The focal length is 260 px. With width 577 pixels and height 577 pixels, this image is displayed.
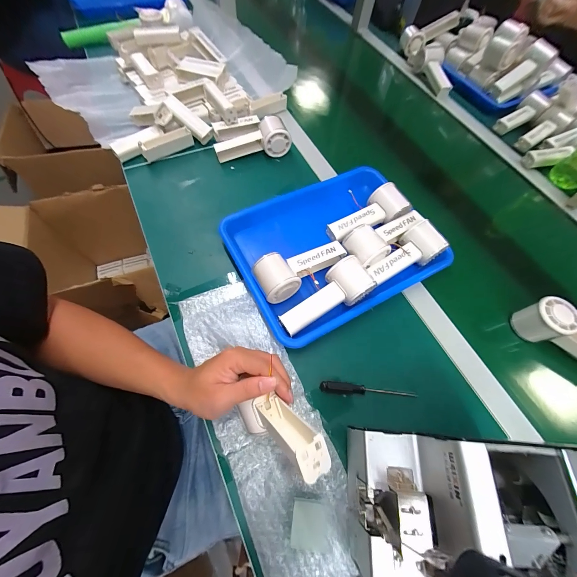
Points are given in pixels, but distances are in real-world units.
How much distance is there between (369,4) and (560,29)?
485 mm

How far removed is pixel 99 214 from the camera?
3.060 feet

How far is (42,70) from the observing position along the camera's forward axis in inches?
22.18

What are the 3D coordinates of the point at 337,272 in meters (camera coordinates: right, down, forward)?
(0.072, -0.023, 0.383)

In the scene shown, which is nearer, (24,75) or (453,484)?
(453,484)

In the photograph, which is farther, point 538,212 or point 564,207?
point 538,212

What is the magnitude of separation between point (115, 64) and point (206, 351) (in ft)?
2.441

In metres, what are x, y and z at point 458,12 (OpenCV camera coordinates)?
(0.448, -0.726, 0.679)

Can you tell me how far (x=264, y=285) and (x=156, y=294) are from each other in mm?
549

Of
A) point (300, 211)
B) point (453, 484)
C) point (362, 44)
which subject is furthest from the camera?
point (362, 44)

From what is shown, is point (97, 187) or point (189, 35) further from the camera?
point (97, 187)

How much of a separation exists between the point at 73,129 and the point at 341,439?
5.404 ft

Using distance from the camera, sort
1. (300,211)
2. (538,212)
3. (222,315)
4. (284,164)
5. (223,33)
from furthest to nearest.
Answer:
(223,33) → (538,212) → (284,164) → (300,211) → (222,315)

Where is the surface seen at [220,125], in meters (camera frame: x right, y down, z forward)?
(-0.145, -0.347, 0.549)

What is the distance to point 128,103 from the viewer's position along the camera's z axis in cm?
58.3

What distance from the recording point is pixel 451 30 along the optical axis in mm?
705

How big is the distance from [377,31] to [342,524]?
4.065ft

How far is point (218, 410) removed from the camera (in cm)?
27.3

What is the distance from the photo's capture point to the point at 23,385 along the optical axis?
8.52 inches

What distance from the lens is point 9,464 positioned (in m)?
0.188

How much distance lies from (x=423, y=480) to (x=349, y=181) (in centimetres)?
47.5

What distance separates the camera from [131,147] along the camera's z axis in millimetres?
496

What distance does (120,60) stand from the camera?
617 millimetres
